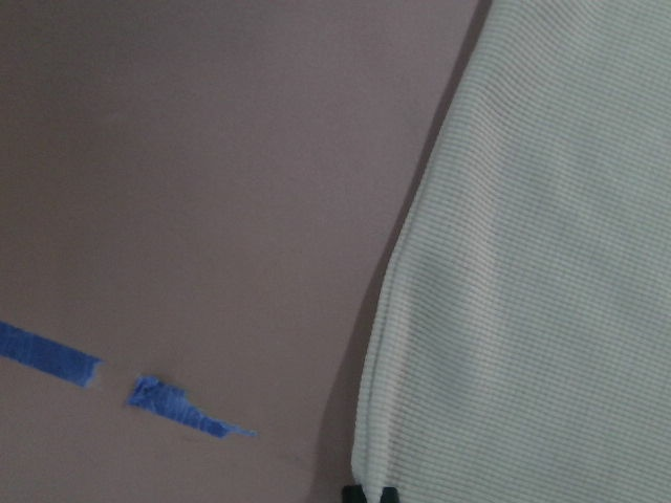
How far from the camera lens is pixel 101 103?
0.15 m

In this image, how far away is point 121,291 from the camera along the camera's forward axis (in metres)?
0.15

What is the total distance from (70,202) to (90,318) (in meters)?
0.04

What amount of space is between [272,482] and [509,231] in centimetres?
11.3

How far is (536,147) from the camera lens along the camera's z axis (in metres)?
0.17

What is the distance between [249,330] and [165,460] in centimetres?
4.8

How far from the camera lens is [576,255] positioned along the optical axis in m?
0.17

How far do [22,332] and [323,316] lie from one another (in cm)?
9.3

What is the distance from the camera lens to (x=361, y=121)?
16.1cm

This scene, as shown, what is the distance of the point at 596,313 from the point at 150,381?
149 millimetres

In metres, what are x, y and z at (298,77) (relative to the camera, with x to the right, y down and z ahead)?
(-0.012, -0.058, 0.159)

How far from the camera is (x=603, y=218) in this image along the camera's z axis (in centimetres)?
16.7

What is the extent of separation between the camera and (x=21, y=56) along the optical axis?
5.98 inches

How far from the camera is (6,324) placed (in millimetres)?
150

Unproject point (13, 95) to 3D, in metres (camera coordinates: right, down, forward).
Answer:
(-0.101, -0.050, 0.151)

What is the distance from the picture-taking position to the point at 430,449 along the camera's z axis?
16.2 cm

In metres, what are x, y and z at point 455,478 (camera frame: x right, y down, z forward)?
(0.040, 0.075, 0.163)

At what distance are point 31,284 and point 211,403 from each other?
0.07 metres
